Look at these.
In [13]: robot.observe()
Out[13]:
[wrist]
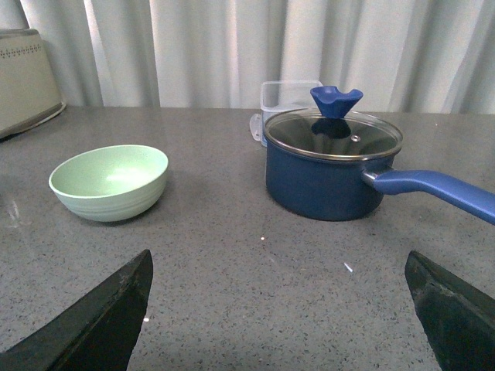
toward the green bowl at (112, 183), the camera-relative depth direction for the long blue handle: farther
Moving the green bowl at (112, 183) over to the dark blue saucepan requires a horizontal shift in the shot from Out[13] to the right.
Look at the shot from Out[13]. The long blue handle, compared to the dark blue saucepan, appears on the right side in the image.
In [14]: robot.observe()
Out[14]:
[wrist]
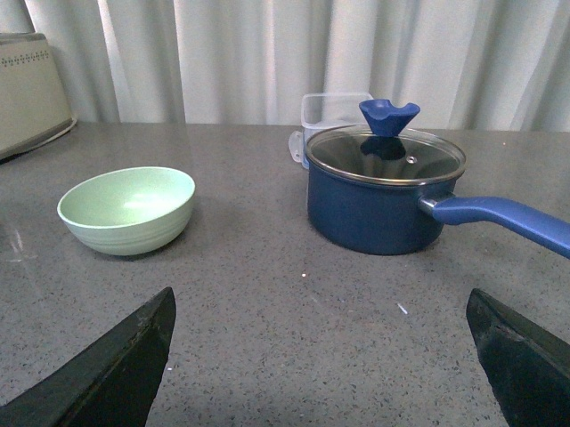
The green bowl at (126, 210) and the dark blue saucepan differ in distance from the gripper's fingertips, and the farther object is the green bowl.
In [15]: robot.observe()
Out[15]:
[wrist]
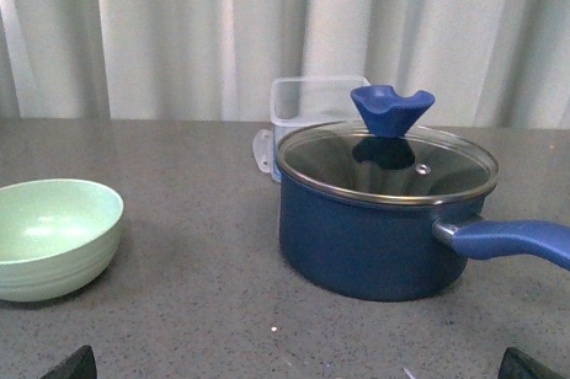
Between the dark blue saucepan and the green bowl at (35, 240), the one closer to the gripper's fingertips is the dark blue saucepan.
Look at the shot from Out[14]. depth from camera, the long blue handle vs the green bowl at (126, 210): closer
